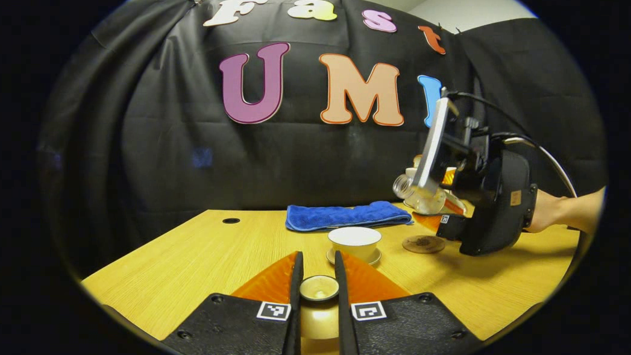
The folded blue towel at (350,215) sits 0.472 m from the camera.
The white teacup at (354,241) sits 0.272 m from the camera.
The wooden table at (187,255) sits 0.273 m from the camera.
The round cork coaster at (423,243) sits 0.328 m from the camera.
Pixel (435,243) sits 0.317 m from the camera.
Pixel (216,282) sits 0.209 m from the camera.
